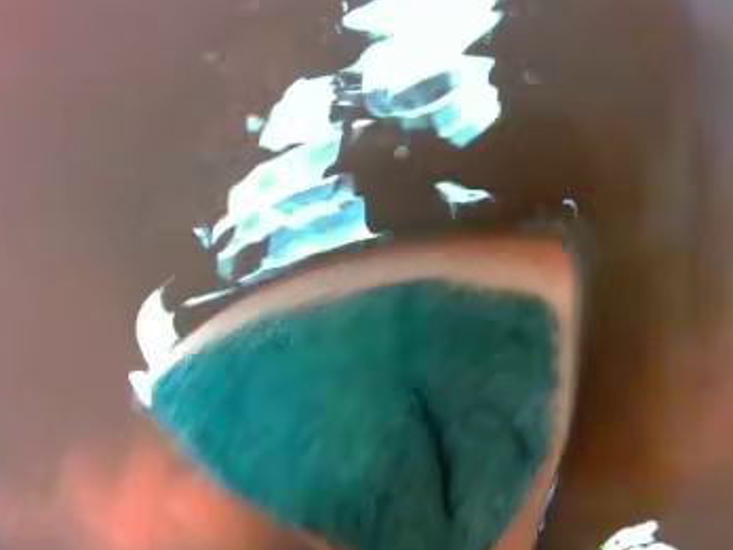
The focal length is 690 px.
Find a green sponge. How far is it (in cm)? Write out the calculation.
Pixel: (359, 411)
Edge pixels: (296, 526), (519, 294)
Apparent size = √((519 - 296)² + (526 - 294)²) = 322 px
Actual size ≈ 4.2 cm
Distance = focal length × actual size / apparent size = 690 × 4.2 / 322 = 9.0 cm
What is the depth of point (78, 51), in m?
0.093
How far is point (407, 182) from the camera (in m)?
0.094
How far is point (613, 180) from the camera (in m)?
0.092
